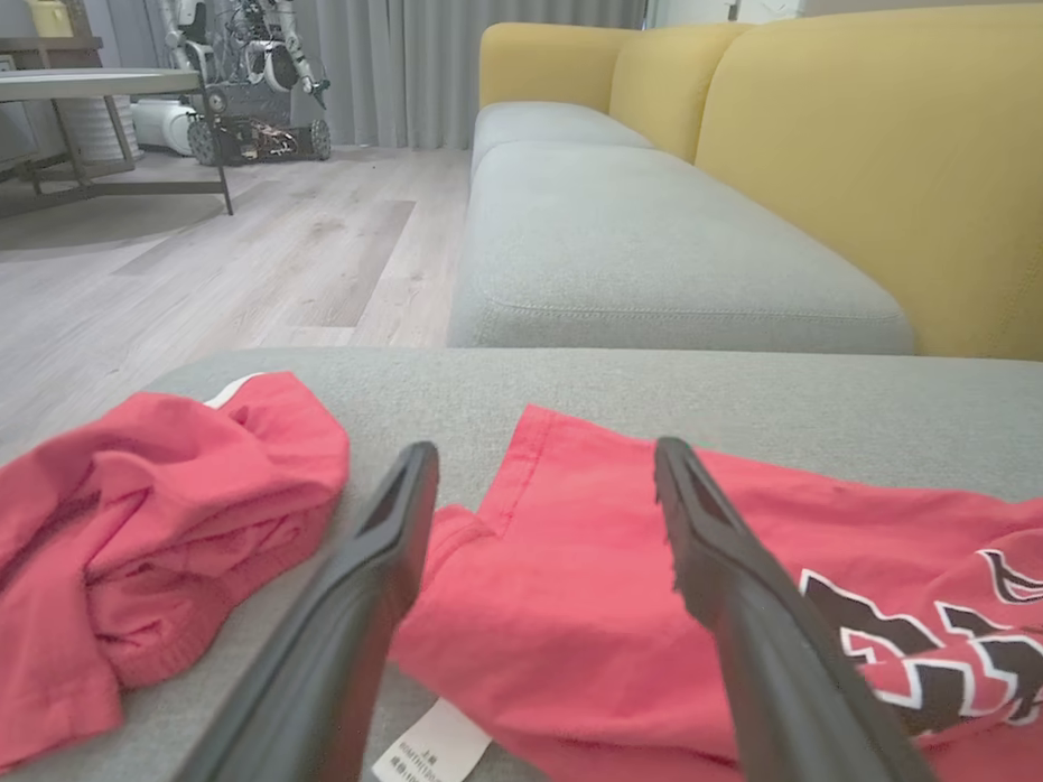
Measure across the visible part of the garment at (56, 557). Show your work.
Actual size ≈ 8.9 cm
Endpoints: (7, 465), (127, 687)
Size in pixels = √((127 - 7)² + (687 - 465)²) = 252 px
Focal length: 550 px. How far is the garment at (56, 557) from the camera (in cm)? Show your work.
Depth = focal length · actual size / size in pixels = 550 · 8.9 / 252 = 19.4 cm
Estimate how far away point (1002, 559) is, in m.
0.22
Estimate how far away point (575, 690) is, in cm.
16.5
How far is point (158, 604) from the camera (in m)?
0.19
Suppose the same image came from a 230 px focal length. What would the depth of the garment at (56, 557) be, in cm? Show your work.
Depth = focal length · actual size / size in pixels = 230 · 8.9 / 252 = 8.1 cm
